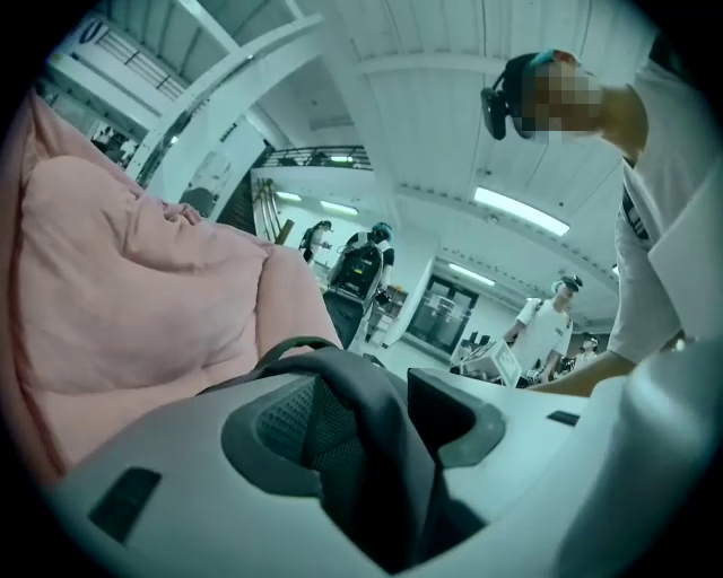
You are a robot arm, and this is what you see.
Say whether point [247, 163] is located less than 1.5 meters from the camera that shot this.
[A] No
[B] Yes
[A]
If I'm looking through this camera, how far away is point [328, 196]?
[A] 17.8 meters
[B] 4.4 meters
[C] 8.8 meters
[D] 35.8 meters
[B]
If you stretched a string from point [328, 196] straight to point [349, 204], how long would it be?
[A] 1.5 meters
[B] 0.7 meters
[B]
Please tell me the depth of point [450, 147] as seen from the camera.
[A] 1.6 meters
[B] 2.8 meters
[A]
